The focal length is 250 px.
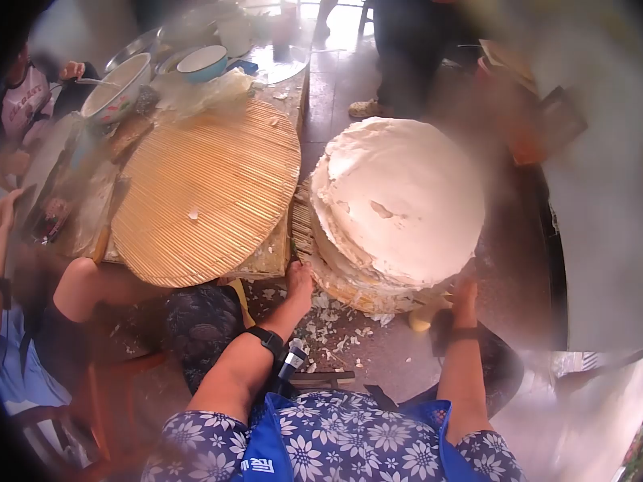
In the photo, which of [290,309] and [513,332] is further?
[513,332]

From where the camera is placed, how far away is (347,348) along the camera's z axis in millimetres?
767

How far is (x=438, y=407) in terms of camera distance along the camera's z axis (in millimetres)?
263

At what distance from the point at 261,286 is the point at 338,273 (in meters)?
0.38

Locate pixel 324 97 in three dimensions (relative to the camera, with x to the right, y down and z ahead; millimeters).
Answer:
(1, -714, 1080)

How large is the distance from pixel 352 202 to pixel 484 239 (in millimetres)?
802

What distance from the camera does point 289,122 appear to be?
17.65 inches

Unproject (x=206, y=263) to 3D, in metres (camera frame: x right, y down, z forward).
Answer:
(-0.184, 0.035, 0.361)

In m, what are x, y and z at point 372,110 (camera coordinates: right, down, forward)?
(0.229, -0.616, 1.028)

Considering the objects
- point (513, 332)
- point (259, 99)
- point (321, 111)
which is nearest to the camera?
point (259, 99)

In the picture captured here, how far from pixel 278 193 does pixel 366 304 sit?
0.32 m

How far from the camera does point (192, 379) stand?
31.7 cm

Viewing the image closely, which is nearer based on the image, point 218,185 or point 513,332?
point 218,185

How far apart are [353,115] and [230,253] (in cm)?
93.9

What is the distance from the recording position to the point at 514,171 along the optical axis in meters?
0.87

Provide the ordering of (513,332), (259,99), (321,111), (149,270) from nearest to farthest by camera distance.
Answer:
(149,270) < (259,99) < (513,332) < (321,111)

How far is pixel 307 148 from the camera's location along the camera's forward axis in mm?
984

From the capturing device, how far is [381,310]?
0.54 metres

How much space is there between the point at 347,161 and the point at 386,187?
3.40 inches

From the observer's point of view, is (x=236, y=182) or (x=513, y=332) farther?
(x=513, y=332)

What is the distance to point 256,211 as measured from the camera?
0.39 m

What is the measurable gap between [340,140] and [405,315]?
64.4 centimetres

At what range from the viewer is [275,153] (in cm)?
42.1
